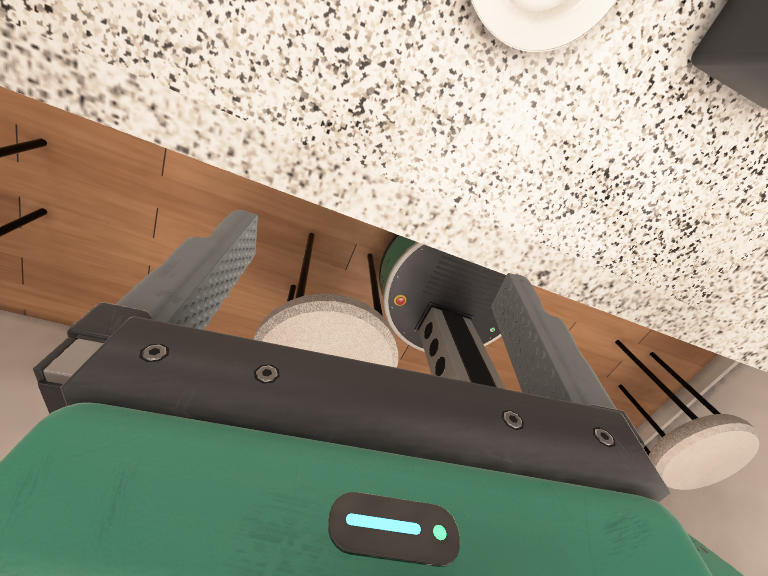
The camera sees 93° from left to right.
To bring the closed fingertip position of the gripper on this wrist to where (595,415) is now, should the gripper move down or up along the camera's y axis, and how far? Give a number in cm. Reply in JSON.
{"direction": "down", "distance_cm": 4.0}

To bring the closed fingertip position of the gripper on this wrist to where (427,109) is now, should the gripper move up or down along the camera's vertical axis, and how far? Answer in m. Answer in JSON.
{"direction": "up", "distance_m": 0.178}

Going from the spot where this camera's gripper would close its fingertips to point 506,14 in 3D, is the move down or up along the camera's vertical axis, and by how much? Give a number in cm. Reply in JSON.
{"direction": "up", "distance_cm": 24.0}

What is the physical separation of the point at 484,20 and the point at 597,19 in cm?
10.8

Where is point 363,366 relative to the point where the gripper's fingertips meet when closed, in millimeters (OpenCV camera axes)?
(-4, 28, -87)

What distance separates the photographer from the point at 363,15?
342 millimetres

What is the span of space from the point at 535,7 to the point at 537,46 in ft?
0.12

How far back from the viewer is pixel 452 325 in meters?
1.33

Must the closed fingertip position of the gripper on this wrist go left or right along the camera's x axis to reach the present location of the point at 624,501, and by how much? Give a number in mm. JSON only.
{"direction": "right", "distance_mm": 44}

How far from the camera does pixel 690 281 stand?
540 millimetres

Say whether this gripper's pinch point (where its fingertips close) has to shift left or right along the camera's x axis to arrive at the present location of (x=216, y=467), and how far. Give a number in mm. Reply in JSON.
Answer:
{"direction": "left", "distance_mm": 24}

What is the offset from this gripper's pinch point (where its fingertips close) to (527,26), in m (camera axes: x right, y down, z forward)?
(0.135, -0.234, 0.179)

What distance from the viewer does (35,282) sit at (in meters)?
1.49

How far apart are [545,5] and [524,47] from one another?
0.142ft

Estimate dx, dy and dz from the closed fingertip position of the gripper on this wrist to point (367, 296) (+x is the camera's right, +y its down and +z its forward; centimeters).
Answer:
(-7.5, 5.0, 151.4)

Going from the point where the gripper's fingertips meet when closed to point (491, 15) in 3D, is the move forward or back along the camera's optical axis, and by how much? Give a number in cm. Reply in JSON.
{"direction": "forward", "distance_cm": 17.0}

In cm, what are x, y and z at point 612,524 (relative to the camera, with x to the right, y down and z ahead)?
(3.8, 3.9, 6.1)

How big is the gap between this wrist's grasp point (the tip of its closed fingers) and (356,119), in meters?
0.28

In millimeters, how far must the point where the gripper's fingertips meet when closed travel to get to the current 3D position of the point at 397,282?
1178

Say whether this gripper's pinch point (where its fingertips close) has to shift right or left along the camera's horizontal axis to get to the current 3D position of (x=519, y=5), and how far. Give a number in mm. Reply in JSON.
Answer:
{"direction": "right", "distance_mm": 128}
